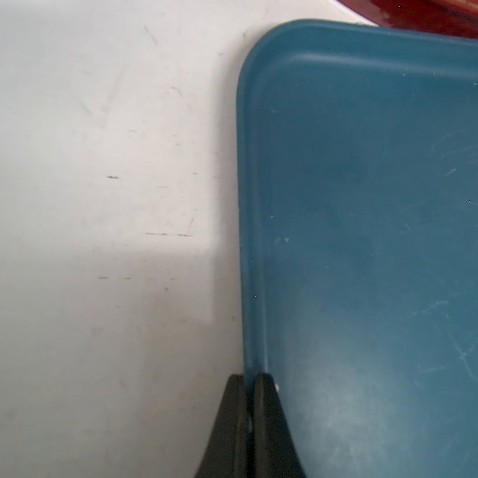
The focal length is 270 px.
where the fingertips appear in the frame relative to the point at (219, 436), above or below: above
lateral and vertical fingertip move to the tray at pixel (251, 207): left: 0.1 in, up: 2.0 in
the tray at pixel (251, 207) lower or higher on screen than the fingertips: higher
